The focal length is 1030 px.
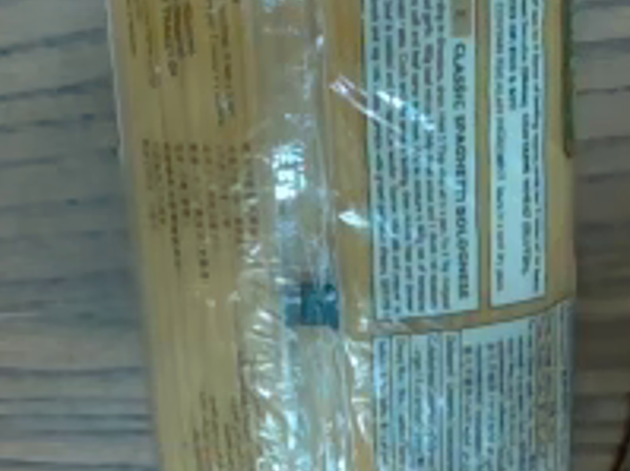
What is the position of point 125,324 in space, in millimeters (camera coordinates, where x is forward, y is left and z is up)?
(220, 40, -19)

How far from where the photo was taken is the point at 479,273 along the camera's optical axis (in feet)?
0.58

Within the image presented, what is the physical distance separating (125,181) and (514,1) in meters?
0.08

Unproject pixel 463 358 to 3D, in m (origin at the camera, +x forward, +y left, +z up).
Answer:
(0.182, -0.027, -0.022)

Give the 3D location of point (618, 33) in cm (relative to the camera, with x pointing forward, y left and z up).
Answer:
(19.8, -6.0, 4.0)

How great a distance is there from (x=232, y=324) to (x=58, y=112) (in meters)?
0.06

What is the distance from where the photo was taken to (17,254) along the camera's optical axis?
216mm

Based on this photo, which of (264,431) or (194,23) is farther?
(264,431)

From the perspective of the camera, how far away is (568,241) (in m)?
0.19

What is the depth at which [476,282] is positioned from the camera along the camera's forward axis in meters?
0.18

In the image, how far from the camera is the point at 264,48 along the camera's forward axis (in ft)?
0.54

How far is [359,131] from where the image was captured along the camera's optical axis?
0.17 metres

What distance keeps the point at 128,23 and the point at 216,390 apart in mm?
68

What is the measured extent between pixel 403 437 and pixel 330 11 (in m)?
0.08

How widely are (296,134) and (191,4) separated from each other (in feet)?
0.09

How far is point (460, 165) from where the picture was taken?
0.17 metres

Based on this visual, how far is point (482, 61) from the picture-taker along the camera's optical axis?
0.546 feet

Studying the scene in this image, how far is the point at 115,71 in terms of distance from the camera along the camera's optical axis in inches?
7.35

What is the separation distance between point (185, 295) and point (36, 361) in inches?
2.11
